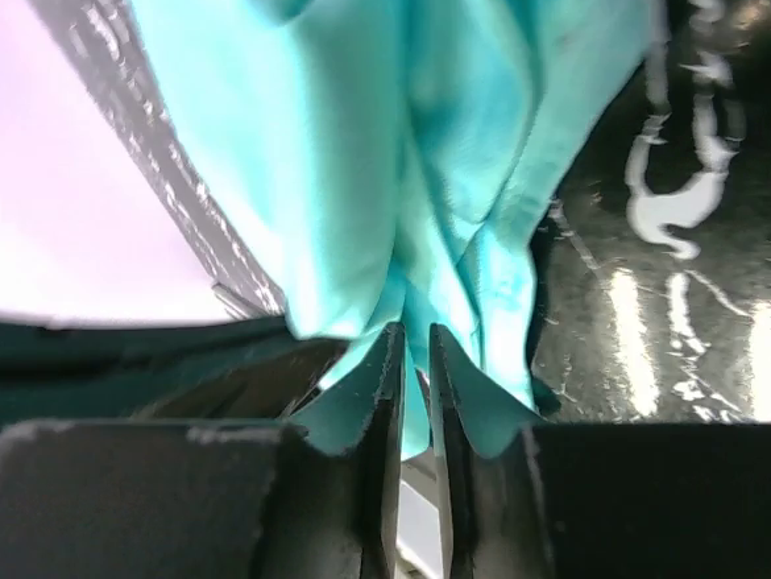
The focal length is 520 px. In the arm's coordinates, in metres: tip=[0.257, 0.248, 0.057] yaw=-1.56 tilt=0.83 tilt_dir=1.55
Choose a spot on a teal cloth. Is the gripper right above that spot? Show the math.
Teal cloth: at (382, 107)
Where the gripper would land: (508, 263)
Gap right in the picture ≈ -0.029 m
Gap up in the picture ≈ 0.053 m
Picture right, in the arm's axes = (cos(yaw), sin(yaw)) = (cos(-1.56), sin(-1.56)) = (0.011, -1.000)
Picture up, in the arm's axes = (-sin(yaw), cos(yaw)) = (1.000, 0.011)
Move = gap right × picture right + gap up × picture up = -0.029 × (0.011, -1.000) + 0.053 × (1.000, 0.011) = (0.053, 0.030) m
Target = tip + move = (0.257, 0.248) + (0.053, 0.030) = (0.310, 0.278) m
Distance to move = √(0.053² + 0.030²) = 0.061 m
Lined up (within 0.02 m)? 0.061 ≥ 0.02, so no
